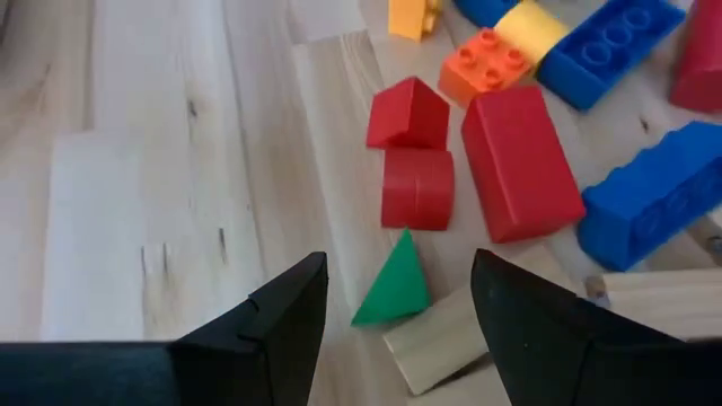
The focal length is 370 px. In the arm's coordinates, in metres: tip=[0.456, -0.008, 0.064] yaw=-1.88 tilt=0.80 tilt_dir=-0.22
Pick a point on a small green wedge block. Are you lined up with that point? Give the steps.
Small green wedge block: pixel (394, 281)
Spot straight below the gripper: (398, 286)
Error right in the picture: about -0.001 m
Error up in the picture: about 0.003 m
Picture right, in the arm's axes = (cos(yaw), sin(yaw)) = (cos(-1.88), sin(-1.88)) = (-0.304, -0.953)
Picture up, in the arm's axes = (-sin(yaw), cos(yaw)) = (0.953, -0.304)
Move = error right * picture right + error up * picture up = -0.001 * (-0.304, -0.953) + 0.003 * (0.953, -0.304) = (0.003, 0.000) m
New position = tip + move = (0.456, -0.008) + (0.003, 0.000) = (0.459, -0.008) m
Distance to move = sqrt(0.003^2 + 0.000^2) = 0.003 m
Lined up (within 0.02 m)? 0.003 < 0.02, so yes
